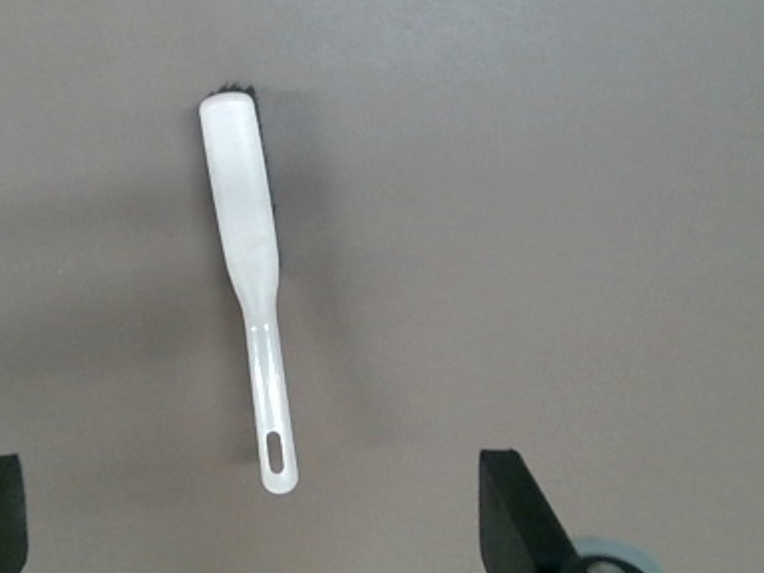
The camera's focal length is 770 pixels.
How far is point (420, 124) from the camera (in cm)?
57.0
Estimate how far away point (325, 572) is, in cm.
62.0
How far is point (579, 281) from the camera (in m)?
0.584
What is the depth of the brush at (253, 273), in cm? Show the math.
Physical size ~ 27.6 cm
Edge pixels: (224, 88), (288, 489)
Apparent size = sqrt((288 - 224)**2 + (489 - 88)**2) = 406 px
Depth = focal length * physical size / apparent size = 770 * 27.6 / 406 = 52.3 cm
